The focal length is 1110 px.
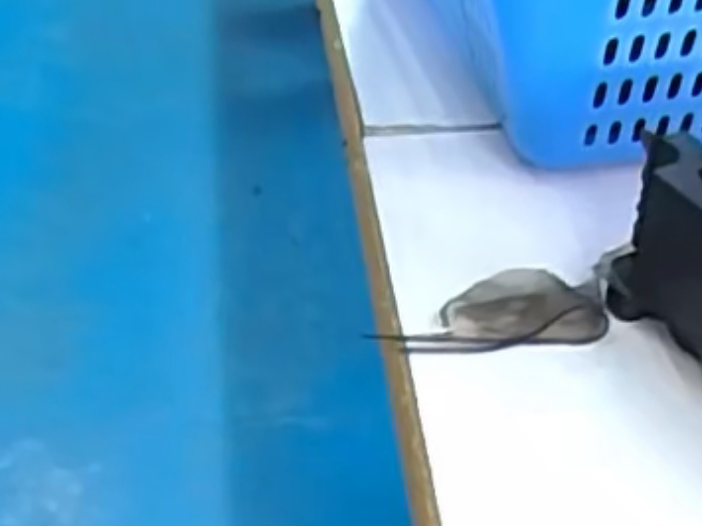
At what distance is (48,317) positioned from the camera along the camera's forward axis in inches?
59.36

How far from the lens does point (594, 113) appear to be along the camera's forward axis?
12.75 inches

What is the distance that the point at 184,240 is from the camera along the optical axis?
1693mm

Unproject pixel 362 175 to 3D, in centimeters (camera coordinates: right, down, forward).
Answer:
(0.4, -2.9, 36.8)

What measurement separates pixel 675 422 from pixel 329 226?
1389 mm

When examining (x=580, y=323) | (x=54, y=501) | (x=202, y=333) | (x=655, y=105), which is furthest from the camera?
(x=202, y=333)

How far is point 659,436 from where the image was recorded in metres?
0.280

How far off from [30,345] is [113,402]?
0.506 ft

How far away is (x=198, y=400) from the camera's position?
1.407 meters

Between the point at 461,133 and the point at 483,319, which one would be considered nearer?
the point at 483,319

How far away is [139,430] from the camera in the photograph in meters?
1.344

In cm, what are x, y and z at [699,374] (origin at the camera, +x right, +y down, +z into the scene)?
(8.9, 2.8, 27.6)

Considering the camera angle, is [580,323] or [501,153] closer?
[580,323]

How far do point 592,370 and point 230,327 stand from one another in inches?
49.87

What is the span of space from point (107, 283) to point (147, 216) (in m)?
0.179

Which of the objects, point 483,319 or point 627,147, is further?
point 627,147

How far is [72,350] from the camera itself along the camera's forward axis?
1.447m

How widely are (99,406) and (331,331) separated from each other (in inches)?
13.14

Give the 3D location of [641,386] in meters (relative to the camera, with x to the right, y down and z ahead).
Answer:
(0.075, 0.032, 0.282)

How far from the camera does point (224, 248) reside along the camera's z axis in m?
1.694

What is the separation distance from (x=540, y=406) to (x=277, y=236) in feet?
4.646

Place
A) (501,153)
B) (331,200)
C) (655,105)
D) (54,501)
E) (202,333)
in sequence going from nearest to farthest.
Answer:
(655,105), (501,153), (54,501), (202,333), (331,200)

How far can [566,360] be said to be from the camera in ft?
0.949
